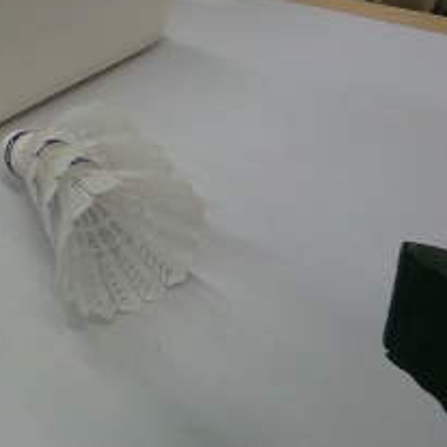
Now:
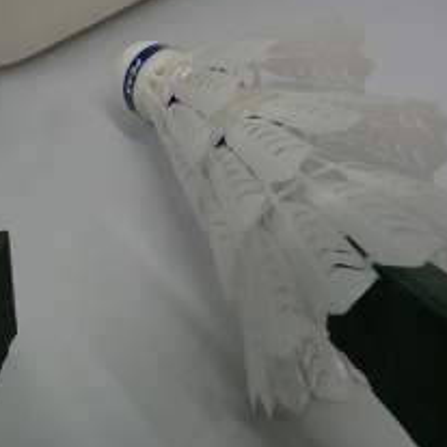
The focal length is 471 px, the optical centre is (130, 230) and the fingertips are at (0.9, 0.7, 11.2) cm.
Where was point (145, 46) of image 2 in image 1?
[17, 132]
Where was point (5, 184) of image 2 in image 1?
out of view
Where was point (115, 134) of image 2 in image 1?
[4, 191]
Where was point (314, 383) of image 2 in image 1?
[118, 304]
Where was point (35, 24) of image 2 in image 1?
out of view
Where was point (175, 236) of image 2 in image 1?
[41, 241]
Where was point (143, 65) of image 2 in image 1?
[15, 143]
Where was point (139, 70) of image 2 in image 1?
[13, 146]
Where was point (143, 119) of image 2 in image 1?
[19, 177]
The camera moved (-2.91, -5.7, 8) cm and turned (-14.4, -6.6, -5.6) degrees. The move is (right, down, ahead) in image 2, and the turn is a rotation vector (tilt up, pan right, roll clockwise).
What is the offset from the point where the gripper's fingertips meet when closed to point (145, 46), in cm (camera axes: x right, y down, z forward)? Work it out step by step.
Match in image 1: (17, 132)
Lens distortion: small
Corrected for the turn = (17, 132) rotated by (14.4, 6.6, 5.6) degrees = (82, -7)
Parallax in x = 82 - 145 = -63 px
Pixels from centre = 82 - 130 = -48 px
Depth = (focal length * move right - pixels from centre * move ahead) / parallax = (471 * (-2.91) - (-48) * 8) / (-63) = (-1370.61 - (-384)) / (-63) = -986.61 / (-63) = 15.7 cm
Right of the camera = (x - centre x) * depth / focal length = (145 - 130) * 15.7 / 471 = 0.5 cm
Down from the camera = (y - centre y) * depth / focal length = (46 - 230) * 15.7 / 471 = -6.1 cm
From the fingertips = (right, down, depth) - fingertips = (0.5, -6.1, 15.7) - (0.9, 0.7, 11.2) = (-0.4, -6.8, 4.5) cm
Between the fingers? no
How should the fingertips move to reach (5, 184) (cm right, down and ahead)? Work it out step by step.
Match in image 1: out of view, so can't triangulate
Depth by eye ≈ 16.4 cm
Right of the camera = (x - centre x) * depth / focal length = (5 - 130) * 16.4 / 471 = -4.4 cm
Down from the camera = (y - centre y) * depth / focal length = (184 - 230) * 16.4 / 471 = -1.6 cm
From the fingertips = (right, down, depth) - fingertips = (-4.4, -1.6, 16.4) - (0.9, 0.7, 11.2) = (-5.3, -2.3, 5.2) cm
Between the fingers? no
